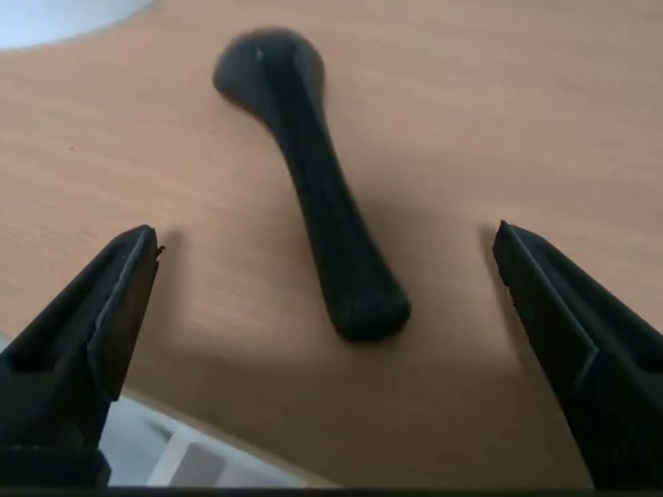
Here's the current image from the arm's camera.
What depth would a depth sensor at the camera report for point (268, 178)? Roughly is fine. 18 cm
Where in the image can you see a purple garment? not visible
At which pixel can you see the black spoon, and how far away, in centimetres? (316, 207), 16 cm
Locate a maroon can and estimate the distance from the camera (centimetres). not in the image
